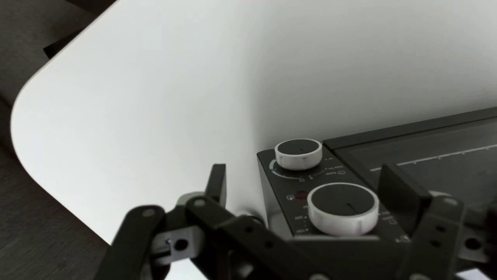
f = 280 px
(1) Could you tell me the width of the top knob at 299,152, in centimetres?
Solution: 4.0 cm
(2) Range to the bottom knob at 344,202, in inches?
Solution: 6.8 in
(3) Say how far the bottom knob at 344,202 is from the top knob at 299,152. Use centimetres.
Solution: 7.9 cm
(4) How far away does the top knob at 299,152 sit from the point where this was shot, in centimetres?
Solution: 24.5 cm
